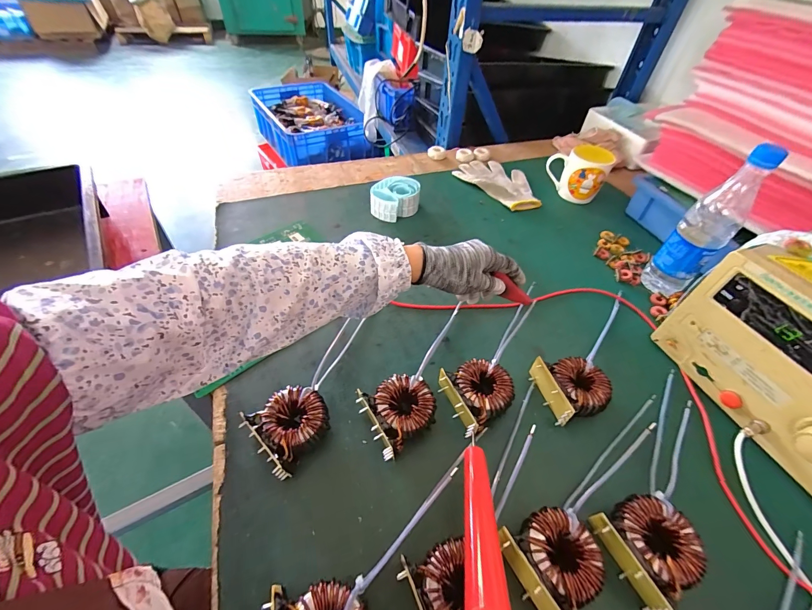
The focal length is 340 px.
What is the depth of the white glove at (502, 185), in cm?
77.3
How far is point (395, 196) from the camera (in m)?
0.650
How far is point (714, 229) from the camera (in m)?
0.470
